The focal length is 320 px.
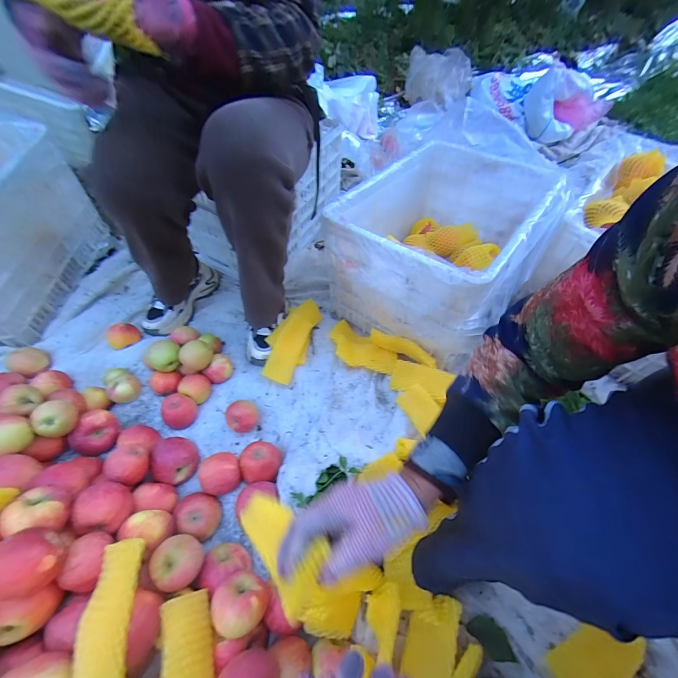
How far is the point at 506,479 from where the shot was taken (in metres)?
0.24

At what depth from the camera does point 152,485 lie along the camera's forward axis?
21.20 inches

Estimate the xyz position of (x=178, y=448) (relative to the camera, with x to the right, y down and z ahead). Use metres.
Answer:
(-0.283, 0.193, 0.557)

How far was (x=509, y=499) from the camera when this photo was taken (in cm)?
23.9

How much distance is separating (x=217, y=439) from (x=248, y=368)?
7.01 inches

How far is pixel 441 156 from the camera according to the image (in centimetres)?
97.9

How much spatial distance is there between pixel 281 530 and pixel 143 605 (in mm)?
232

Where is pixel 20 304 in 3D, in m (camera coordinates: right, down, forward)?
(-0.721, -0.079, 0.717)

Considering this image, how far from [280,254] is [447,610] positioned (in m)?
0.63

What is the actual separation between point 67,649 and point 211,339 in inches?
21.10

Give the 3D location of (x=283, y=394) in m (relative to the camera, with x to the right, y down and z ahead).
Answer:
(-0.124, 0.125, 0.711)

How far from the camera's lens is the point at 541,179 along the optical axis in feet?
2.76

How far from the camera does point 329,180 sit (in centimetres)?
108.2

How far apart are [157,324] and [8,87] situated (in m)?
0.85

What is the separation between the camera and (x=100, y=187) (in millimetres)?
442

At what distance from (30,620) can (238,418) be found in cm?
34.7

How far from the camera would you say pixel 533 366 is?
1.093 ft

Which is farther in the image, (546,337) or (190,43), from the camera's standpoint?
(190,43)

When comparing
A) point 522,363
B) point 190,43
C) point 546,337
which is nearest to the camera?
point 546,337

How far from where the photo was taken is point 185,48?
1.341 ft

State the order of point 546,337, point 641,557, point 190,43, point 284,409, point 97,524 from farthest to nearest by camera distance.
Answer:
point 284,409
point 97,524
point 190,43
point 546,337
point 641,557

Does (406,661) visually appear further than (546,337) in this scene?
Yes

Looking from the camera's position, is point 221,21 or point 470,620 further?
point 470,620
